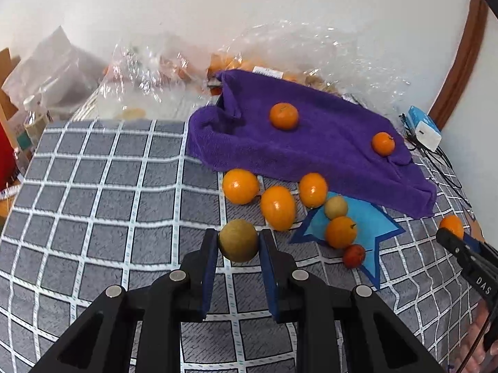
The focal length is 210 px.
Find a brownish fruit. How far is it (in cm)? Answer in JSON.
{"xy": [238, 240], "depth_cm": 10.7}
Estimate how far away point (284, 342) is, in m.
0.121
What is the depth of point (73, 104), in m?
0.357
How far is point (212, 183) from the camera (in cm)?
21.2
